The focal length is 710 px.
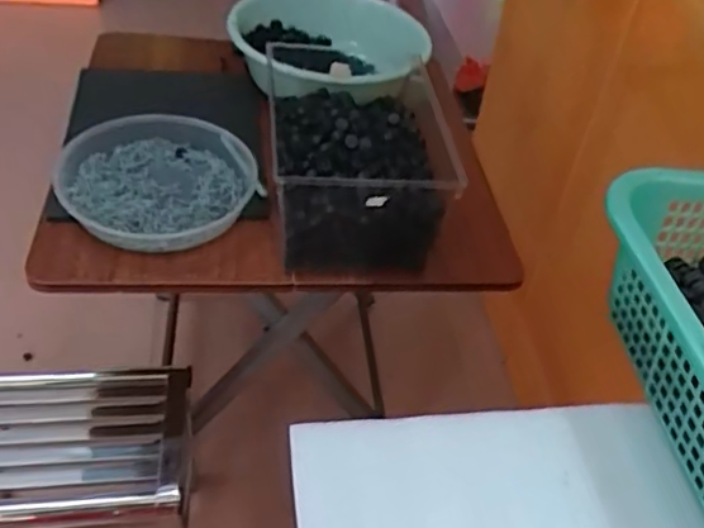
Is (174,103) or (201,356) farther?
(201,356)

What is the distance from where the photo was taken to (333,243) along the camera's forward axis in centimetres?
81.5

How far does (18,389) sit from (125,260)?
0.275m

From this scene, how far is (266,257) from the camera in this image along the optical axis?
0.827 metres

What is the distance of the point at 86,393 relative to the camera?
0.963 metres

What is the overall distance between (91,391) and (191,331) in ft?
2.123

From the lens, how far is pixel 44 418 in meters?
0.934

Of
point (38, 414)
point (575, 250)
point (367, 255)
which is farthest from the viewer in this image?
point (575, 250)

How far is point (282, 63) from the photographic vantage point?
993mm

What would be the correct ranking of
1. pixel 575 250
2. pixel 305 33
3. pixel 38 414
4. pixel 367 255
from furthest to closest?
pixel 575 250 → pixel 305 33 → pixel 38 414 → pixel 367 255

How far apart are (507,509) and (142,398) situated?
26.91 inches

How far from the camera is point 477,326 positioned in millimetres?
1510

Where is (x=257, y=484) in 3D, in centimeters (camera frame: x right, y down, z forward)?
(-16.1, 37.8, 124.2)

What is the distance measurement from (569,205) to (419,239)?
0.553 meters

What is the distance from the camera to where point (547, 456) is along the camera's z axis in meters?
0.417

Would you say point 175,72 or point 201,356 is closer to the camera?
point 175,72

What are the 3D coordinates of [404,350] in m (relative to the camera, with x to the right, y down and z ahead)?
(0.117, 0.190, 1.576)

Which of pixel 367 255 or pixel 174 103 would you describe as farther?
pixel 174 103

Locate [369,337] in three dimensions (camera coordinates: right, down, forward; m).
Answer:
(0.039, 0.165, 1.605)

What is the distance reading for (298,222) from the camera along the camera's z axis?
0.780 metres

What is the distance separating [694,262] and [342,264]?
1.385ft

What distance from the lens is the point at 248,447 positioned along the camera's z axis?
1.273m
